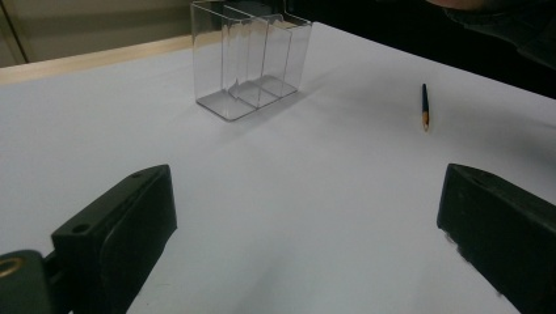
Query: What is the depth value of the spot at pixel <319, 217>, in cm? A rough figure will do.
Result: approx. 22 centimetres
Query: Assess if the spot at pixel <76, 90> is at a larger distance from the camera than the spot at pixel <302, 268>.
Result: yep
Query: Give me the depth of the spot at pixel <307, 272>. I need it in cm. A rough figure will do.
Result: approx. 18 centimetres
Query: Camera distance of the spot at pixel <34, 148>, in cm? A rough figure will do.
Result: approx. 23 centimetres
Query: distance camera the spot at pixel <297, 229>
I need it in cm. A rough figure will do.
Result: approx. 20 centimetres
